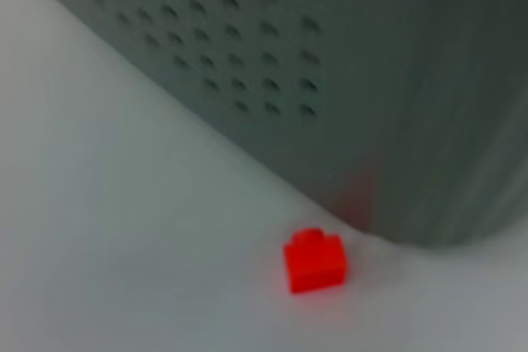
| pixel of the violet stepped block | not found |
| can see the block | Y |
